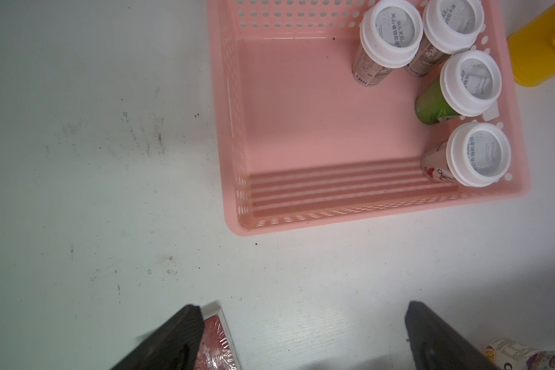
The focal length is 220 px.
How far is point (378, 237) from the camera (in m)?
0.304
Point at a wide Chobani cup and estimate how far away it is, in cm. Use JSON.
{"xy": [538, 368], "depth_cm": 26.0}
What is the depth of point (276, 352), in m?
0.275
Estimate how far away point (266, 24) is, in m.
0.285
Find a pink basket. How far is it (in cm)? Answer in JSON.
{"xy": [323, 141], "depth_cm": 30.3}
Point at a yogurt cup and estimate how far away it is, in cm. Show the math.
Location: (469, 160)
Edges: (466, 123), (466, 185)
Apparent span = 185 - 123 = 62 px
True span ~ 6.8 cm
Distance = focal length * true span / apparent span = 220 * 6.8 / 62 = 24.1 cm
